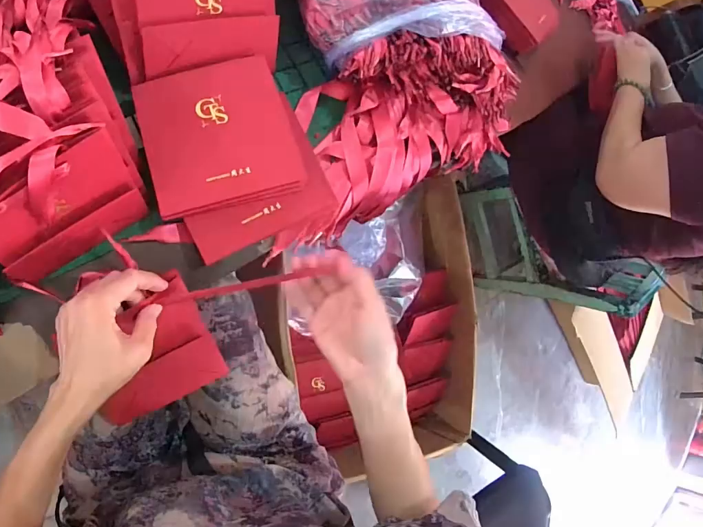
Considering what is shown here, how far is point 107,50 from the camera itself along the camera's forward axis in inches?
13.50

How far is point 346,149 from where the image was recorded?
0.443 meters

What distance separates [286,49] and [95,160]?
0.269 metres

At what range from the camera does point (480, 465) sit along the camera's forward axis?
1184 mm

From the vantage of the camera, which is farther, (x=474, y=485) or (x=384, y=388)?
(x=474, y=485)

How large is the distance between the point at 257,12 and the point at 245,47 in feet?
0.131

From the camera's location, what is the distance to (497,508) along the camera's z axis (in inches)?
27.77

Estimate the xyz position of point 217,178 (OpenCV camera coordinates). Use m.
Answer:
(-0.120, -0.079, 0.370)

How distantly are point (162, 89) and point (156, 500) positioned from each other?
39.4cm

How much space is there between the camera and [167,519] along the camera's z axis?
28.1cm

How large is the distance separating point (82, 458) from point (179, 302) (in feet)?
0.829

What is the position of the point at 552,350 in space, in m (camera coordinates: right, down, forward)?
(0.692, 0.274, 1.292)

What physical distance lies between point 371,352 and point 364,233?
42.4cm

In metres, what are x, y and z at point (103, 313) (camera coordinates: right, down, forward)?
(-0.188, 0.039, 0.285)

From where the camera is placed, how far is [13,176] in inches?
8.42

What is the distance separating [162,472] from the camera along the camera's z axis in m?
0.421

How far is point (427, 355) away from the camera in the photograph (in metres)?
0.883

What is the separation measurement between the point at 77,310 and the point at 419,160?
402 mm

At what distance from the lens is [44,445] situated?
0.246m

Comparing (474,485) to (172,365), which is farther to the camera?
(474,485)
